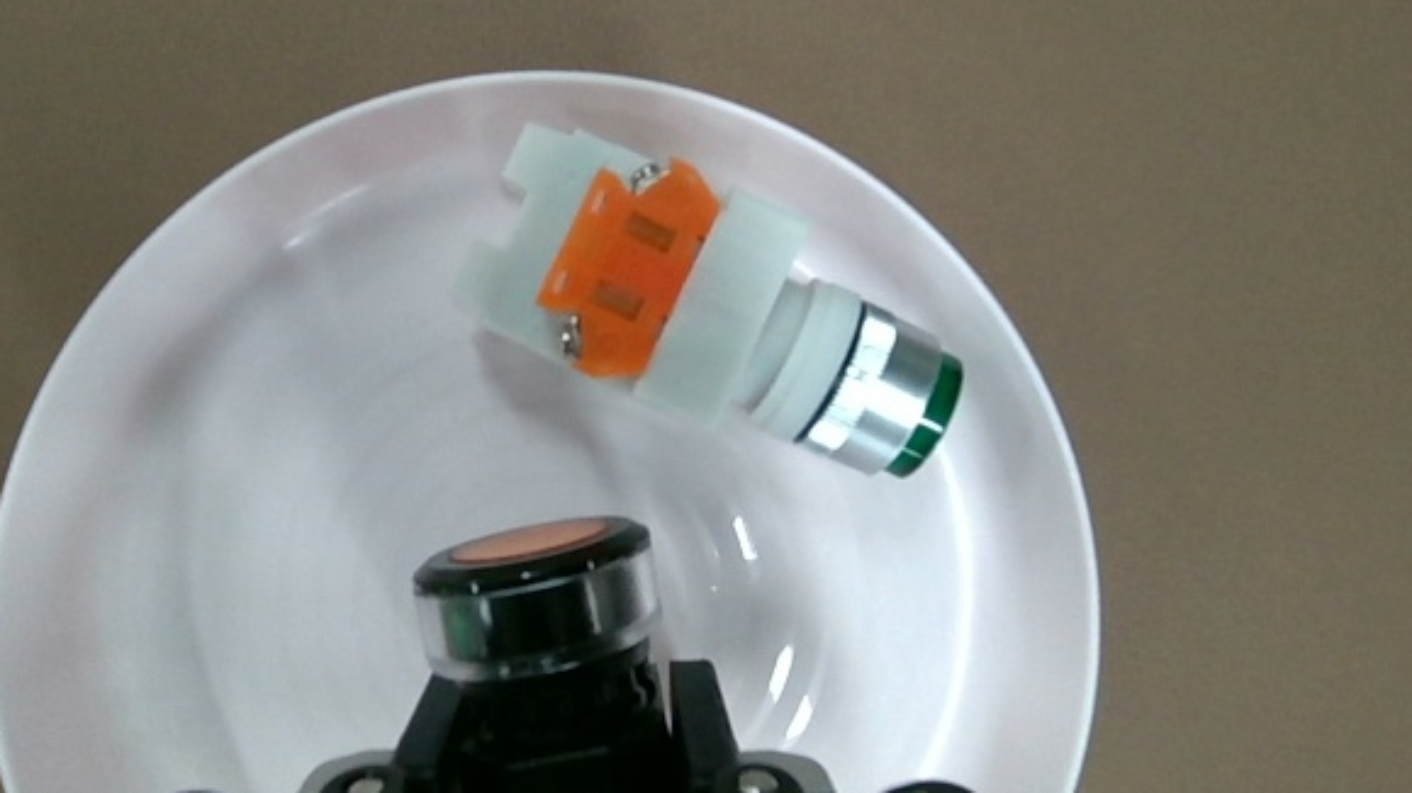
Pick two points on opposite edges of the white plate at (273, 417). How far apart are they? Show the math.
Actual size ~ 17.6 cm
Opposite edges: (10, 476), (1066, 448)
Size in pixels = sqrt((1066 - 10)**2 + (476 - 448)**2) = 1056 px
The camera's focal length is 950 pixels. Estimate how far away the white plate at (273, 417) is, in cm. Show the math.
Depth = focal length * actual size / size in pixels = 950 * 17.6 / 1056 = 15.8 cm
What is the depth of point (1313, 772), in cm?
17.8
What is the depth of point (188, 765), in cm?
16.7
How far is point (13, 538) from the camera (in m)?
0.15
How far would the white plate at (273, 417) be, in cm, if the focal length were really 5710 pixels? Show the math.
Depth = focal length * actual size / size in pixels = 5710 * 17.6 / 1056 = 95.2 cm
